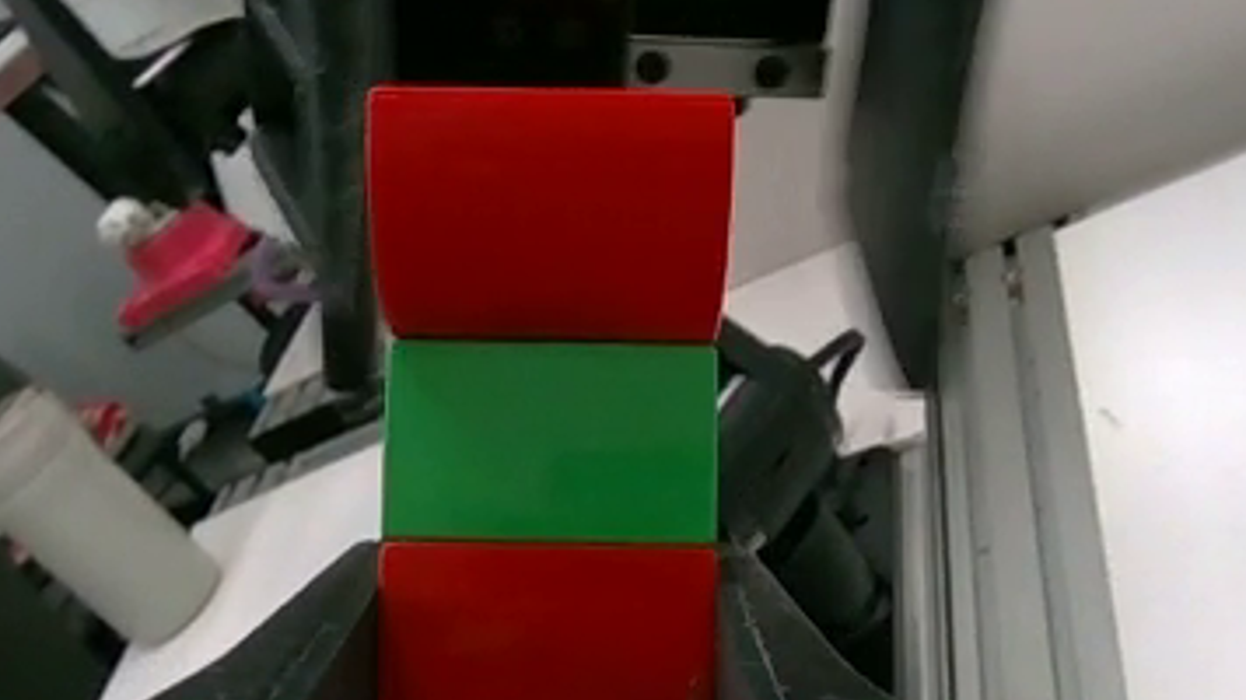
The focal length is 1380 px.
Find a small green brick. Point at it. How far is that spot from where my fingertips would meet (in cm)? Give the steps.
Where the fingertips would meet: at (550, 576), depth ≈ 14.9 cm
Small green brick: at (540, 442), depth ≈ 12.6 cm
Forward = object depth − fingertip depth = 12.6 − 14.9 = -2.3 cm
Right of the fingertips ≈ 0.0 cm
Down from the fingertips ≈ -1.5 cm
Distance = √(forward² + right² + down²) = √((-2.3)² + 0.0² + (-1.5)²) = 2.7 cm
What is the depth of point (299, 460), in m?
1.054
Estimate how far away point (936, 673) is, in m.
0.540
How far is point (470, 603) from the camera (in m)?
0.126
